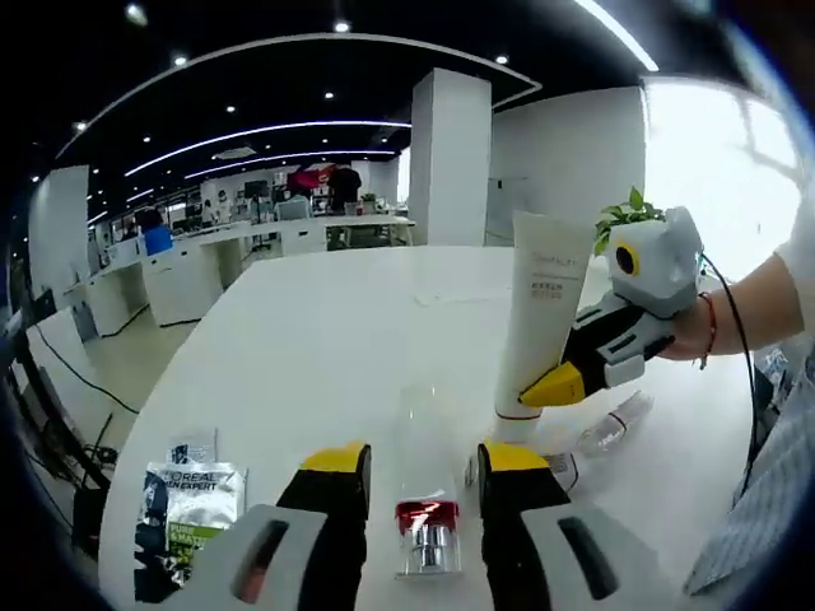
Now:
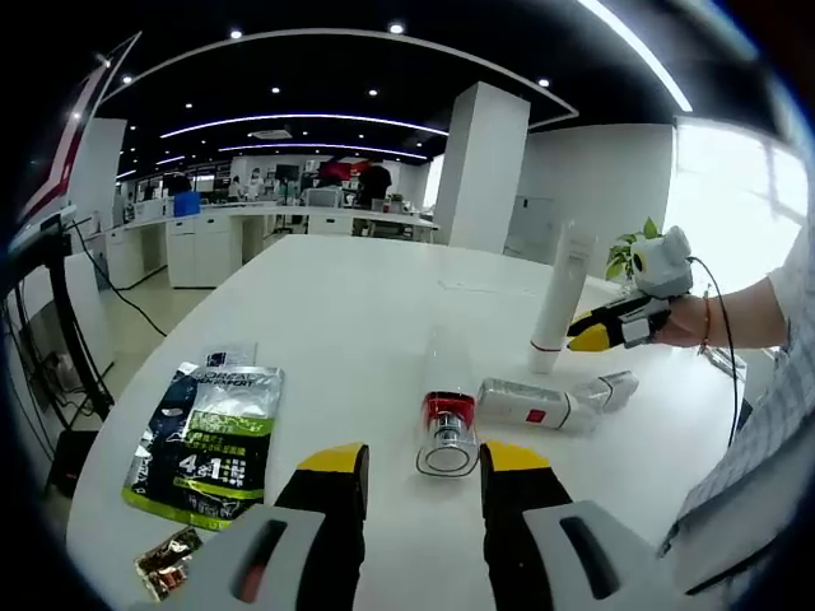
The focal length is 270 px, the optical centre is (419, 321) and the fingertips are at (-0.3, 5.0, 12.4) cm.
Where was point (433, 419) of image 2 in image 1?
[408, 532]
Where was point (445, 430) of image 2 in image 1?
[422, 548]
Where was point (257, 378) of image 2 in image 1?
[220, 478]
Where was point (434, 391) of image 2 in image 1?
[406, 501]
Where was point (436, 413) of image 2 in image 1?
[410, 525]
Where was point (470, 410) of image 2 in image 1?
[452, 513]
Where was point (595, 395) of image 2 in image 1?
[606, 439]
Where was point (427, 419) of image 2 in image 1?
[402, 529]
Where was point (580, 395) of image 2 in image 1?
[588, 446]
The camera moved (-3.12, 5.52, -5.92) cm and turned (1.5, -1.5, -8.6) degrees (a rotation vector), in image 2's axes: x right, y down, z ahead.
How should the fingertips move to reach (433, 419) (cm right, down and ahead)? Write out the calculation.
Same point in image 1: (408, 532)
Lens distortion: too large to triangulate
Depth by eye ≈ 17.1 cm
Right of the camera ≈ 0.9 cm
Down from the camera ≈ 6.5 cm
From the fingertips = (right, down, depth) - fingertips = (0.9, 6.5, 17.1) - (-0.3, 5.0, 12.4) = (1.2, 1.5, 4.7) cm
Between the fingers? no
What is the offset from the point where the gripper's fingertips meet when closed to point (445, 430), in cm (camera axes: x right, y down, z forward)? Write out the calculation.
Same point in image 1: (422, 548)
Lens distortion: too large to triangulate
Depth by eye ≈ 15.9 cm
Right of the camera ≈ 1.6 cm
Down from the camera ≈ 6.9 cm
From the fingertips = (right, down, depth) - fingertips = (1.6, 6.9, 15.9) - (-0.3, 5.0, 12.4) = (1.9, 1.9, 3.5) cm
Between the fingers? no
